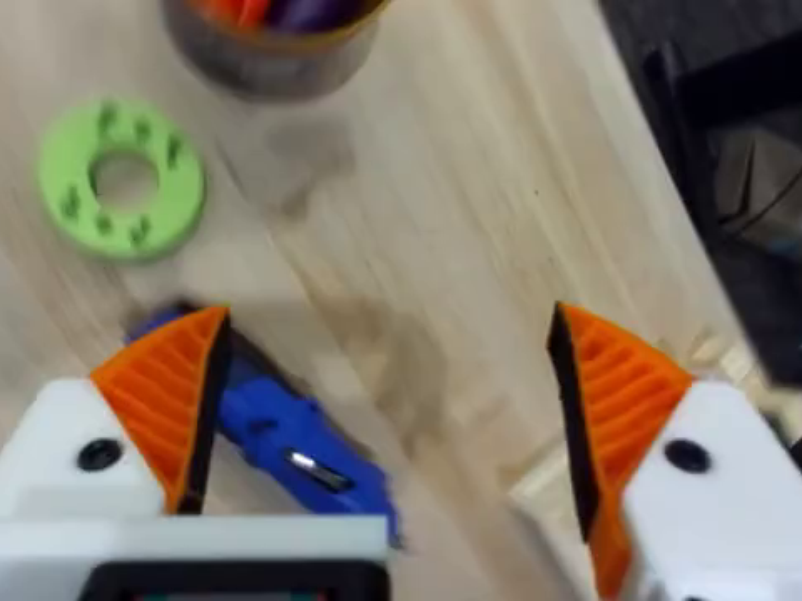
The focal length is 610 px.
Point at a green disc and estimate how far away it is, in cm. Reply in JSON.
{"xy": [112, 126], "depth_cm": 34.7}
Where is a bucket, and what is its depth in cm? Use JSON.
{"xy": [276, 65], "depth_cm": 34.1}
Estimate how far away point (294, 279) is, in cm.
40.5
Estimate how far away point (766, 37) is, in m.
1.56
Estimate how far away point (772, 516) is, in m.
0.10
